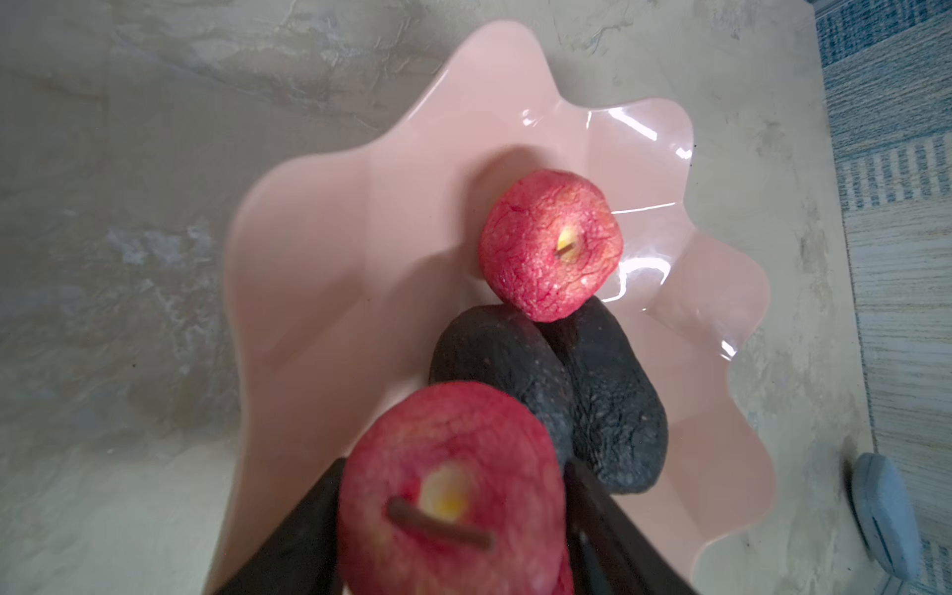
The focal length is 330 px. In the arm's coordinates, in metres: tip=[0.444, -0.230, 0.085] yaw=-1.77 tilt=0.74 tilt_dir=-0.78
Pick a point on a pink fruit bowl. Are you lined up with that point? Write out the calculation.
Pink fruit bowl: at (352, 271)
Spot straight below the gripper: (455, 480)
Error right in the picture ≈ -0.026 m
Error up in the picture ≈ 0.058 m
Picture right, in the arm's axes = (cos(yaw), sin(yaw)) = (cos(-1.77), sin(-1.77)) = (-0.198, -0.980)
Picture up, in the arm's axes = (-sin(yaw), cos(yaw)) = (0.980, -0.198)
Move = error right × picture right + error up × picture up = -0.026 × (-0.198, -0.980) + 0.058 × (0.980, -0.198) = (0.062, 0.014) m
Target = tip + move = (0.444, -0.230) + (0.062, 0.014) = (0.506, -0.216) m
Length of the move = √(0.062² + 0.014²) = 0.064 m
Lined up (within 0.02 m)? 0.064 ≥ 0.02, so no
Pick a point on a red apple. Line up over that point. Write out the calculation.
Red apple: at (451, 511)
Spot straight below the gripper: (455, 480)
Error right in the picture ≈ -0.013 m
Error up in the picture ≈ 0.005 m (measured in the arm's xy plane; from this camera angle, the point appears below the landing spot)
Picture right, in the arm's axes = (cos(yaw), sin(yaw)) = (cos(-1.77), sin(-1.77)) = (-0.198, -0.980)
Picture up, in the arm's axes = (-sin(yaw), cos(yaw)) = (0.980, -0.198)
Move = error right × picture right + error up × picture up = -0.013 × (-0.198, -0.980) + 0.005 × (0.980, -0.198) = (0.007, 0.012) m
Target = tip + move = (0.444, -0.230) + (0.007, 0.012) = (0.451, -0.218) m
Length of the move = √(0.007² + 0.012²) = 0.014 m
Lined up before moving (within 0.02 m)? 0.014 < 0.02, so yes
